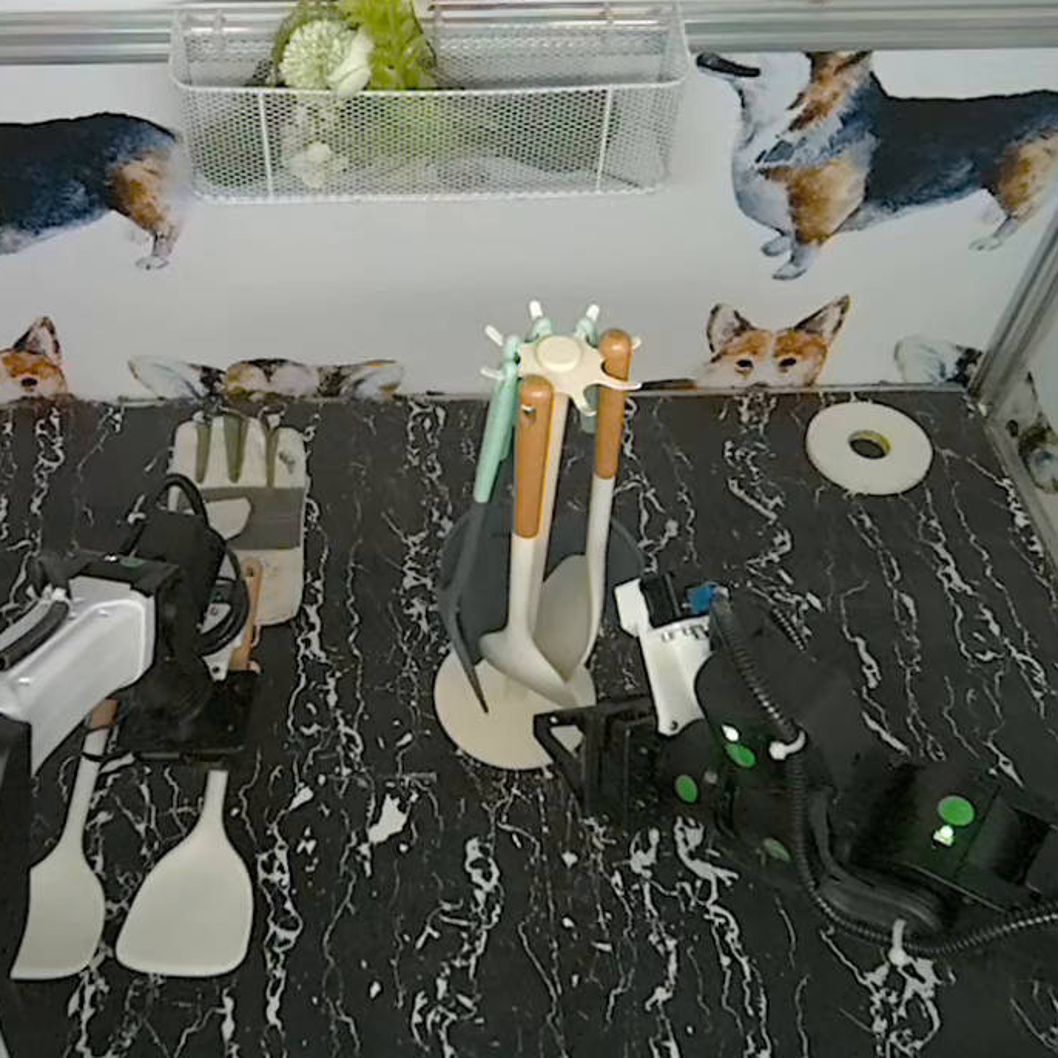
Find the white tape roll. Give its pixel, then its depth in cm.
(906, 463), 118.2 cm
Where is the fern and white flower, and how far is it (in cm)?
(370, 36), 83.1 cm
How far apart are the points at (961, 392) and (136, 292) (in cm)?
88.7
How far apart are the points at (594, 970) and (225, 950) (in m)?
0.27
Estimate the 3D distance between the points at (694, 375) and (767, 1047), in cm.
69.5
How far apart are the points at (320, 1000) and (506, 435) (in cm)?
44.4
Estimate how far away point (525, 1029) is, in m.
0.83
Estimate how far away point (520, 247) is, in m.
1.14
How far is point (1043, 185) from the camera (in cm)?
108.9
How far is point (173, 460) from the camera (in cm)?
118.9
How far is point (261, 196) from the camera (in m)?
0.92
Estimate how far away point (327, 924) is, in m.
0.88
